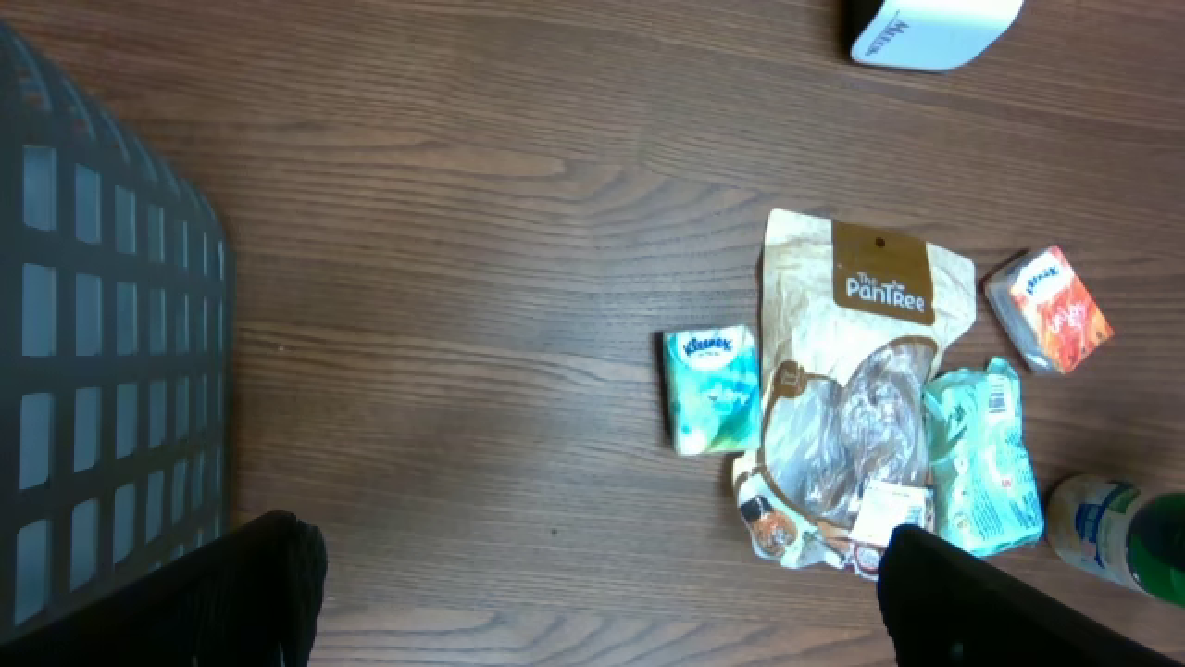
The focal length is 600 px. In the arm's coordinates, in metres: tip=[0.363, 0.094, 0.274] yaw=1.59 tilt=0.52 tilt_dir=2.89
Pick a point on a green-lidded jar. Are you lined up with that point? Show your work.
Green-lidded jar: at (1117, 521)
Going straight down, the gripper lands at: (523, 409)
Error right in the picture ≈ 0.373 m
Error up in the picture ≈ -0.069 m
Picture right, in the arm's axes = (cos(yaw), sin(yaw)) = (cos(1.59), sin(1.59)) = (-0.019, 1.000)
Picture up, in the arm's axes = (-sin(yaw), cos(yaw)) = (-1.000, -0.019)
Move = error right × picture right + error up × picture up = 0.373 × (-0.019, 1.000) + (-0.069) × (-1.000, -0.019) = (0.062, 0.374) m
Goal = tip + move = (0.363, 0.094) + (0.062, 0.374) = (0.425, 0.468) m
Distance to move = √(0.062² + 0.374²) = 0.379 m
Lined up (within 0.02 m)? 0.379 ≥ 0.02, so no
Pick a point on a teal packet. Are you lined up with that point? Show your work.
Teal packet: at (989, 519)
Going straight down, the gripper lands at: (523, 409)
Error right in the picture ≈ 0.300 m
Error up in the picture ≈ -0.071 m
Picture right, in the arm's axes = (cos(yaw), sin(yaw)) = (cos(1.59), sin(1.59)) = (-0.019, 1.000)
Picture up, in the arm's axes = (-sin(yaw), cos(yaw)) = (-1.000, -0.019)
Move = error right × picture right + error up × picture up = 0.300 × (-0.019, 1.000) + (-0.071) × (-1.000, -0.019) = (0.065, 0.301) m
Goal = tip + move = (0.363, 0.094) + (0.065, 0.301) = (0.428, 0.395) m
Distance to move = √(0.065² + 0.301²) = 0.308 m
Lined up (within 0.02 m)? 0.308 ≥ 0.02, so no
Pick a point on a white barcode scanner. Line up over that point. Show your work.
White barcode scanner: at (928, 36)
Going straight down, the gripper lands at: (523, 409)
Error right in the picture ≈ 0.252 m
Error up in the picture ≈ 0.239 m
Picture right, in the arm's axes = (cos(yaw), sin(yaw)) = (cos(1.59), sin(1.59)) = (-0.019, 1.000)
Picture up, in the arm's axes = (-sin(yaw), cos(yaw)) = (-1.000, -0.019)
Move = error right × picture right + error up × picture up = 0.252 × (-0.019, 1.000) + 0.239 × (-1.000, -0.019) = (-0.244, 0.247) m
Goal = tip + move = (0.363, 0.094) + (-0.244, 0.247) = (0.119, 0.341) m
Distance to move = √((-0.244)² + 0.247²) = 0.347 m
Lined up already (within 0.02 m)? 0.347 ≥ 0.02, so no
